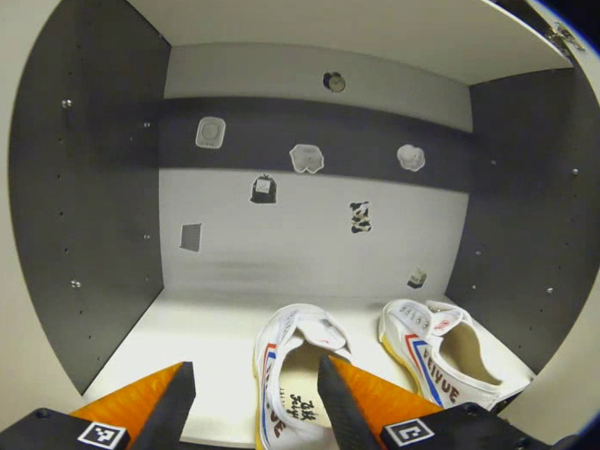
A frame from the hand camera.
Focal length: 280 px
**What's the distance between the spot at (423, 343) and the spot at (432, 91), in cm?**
That's roughly 40 cm.

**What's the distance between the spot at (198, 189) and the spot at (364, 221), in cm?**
That's roughly 25 cm.

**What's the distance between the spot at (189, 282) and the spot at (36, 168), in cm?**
That's roughly 34 cm.

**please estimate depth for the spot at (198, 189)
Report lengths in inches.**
Its depth is about 15 in.

